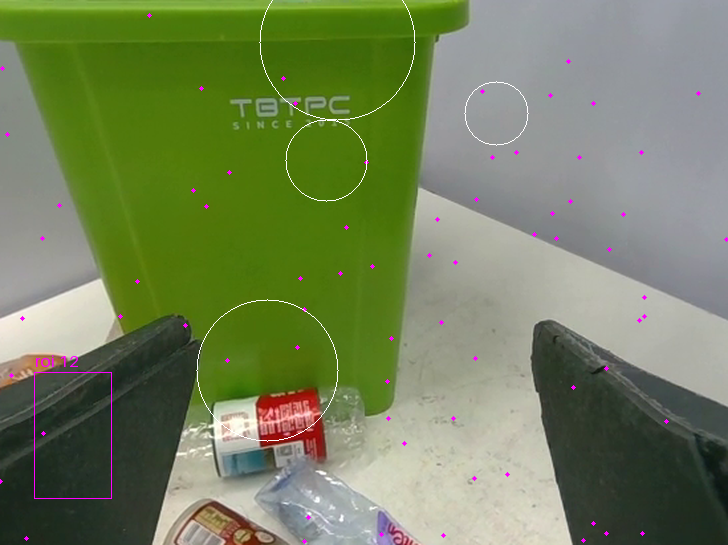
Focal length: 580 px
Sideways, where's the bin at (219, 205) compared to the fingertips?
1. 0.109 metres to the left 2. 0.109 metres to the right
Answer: 1.
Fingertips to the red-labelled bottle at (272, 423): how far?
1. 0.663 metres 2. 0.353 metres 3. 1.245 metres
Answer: 2.
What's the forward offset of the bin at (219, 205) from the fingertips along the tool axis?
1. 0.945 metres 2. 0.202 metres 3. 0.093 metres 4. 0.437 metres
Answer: 2.
